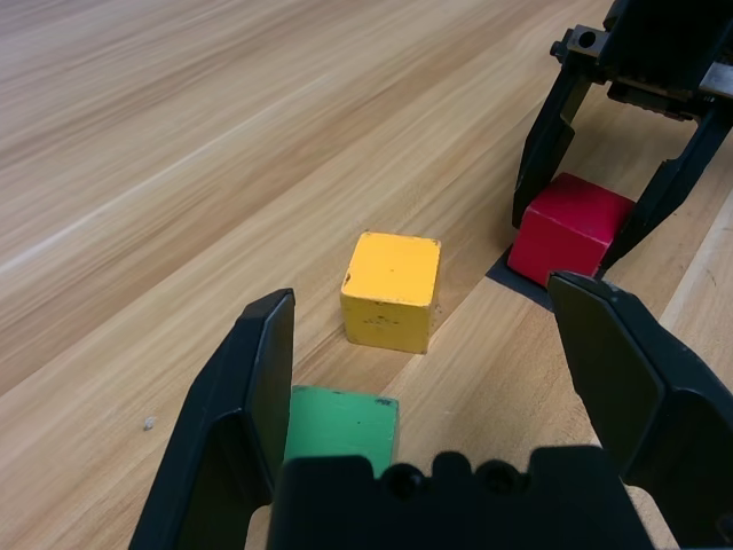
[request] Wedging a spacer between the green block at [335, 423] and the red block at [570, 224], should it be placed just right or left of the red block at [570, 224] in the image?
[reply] left
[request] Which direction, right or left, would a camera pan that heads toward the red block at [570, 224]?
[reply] right
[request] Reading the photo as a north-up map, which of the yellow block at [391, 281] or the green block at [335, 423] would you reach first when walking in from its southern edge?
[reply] the green block
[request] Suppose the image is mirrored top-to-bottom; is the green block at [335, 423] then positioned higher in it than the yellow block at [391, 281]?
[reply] yes
